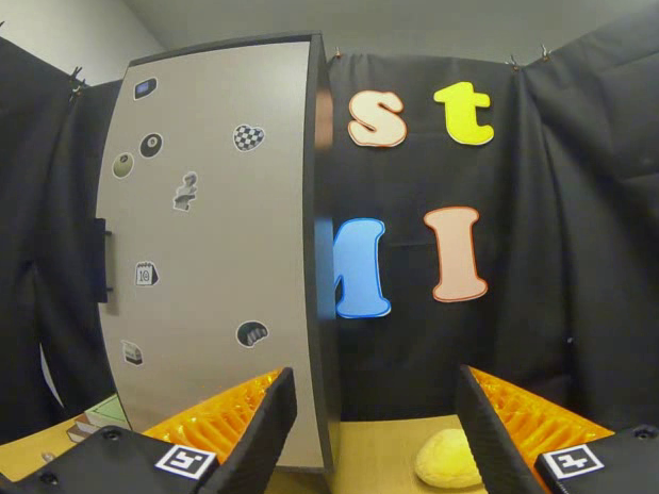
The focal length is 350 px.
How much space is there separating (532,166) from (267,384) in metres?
1.06

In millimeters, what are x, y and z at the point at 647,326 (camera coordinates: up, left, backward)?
(-241, -770, -544)

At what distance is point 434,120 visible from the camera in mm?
1012

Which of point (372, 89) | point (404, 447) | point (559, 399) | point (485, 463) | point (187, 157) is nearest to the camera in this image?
point (485, 463)

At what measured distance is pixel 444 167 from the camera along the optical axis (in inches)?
38.86

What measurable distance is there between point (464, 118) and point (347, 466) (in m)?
1.17

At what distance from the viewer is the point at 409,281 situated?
95.7 centimetres

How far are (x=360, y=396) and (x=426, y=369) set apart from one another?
22.2 centimetres

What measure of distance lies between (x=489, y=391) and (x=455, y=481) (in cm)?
53.2

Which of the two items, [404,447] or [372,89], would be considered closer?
[404,447]

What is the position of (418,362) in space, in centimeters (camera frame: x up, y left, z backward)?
(-39.5, -25.7, -94.0)

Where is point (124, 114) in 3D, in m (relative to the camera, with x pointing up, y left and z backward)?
(0.256, 0.377, -0.485)

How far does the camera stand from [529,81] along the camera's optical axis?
0.94m

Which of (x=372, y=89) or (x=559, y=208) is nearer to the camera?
(x=559, y=208)

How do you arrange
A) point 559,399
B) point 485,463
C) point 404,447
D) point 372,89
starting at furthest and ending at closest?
point 372,89 → point 559,399 → point 404,447 → point 485,463

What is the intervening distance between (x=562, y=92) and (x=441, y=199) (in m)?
0.59

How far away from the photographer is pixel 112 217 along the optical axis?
47.7 centimetres

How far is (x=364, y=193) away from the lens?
0.99 metres

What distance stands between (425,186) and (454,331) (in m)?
0.50

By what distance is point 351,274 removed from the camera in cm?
94.7

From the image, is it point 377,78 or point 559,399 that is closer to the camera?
point 559,399

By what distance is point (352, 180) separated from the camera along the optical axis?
99.9 centimetres

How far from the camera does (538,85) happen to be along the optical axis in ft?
2.93
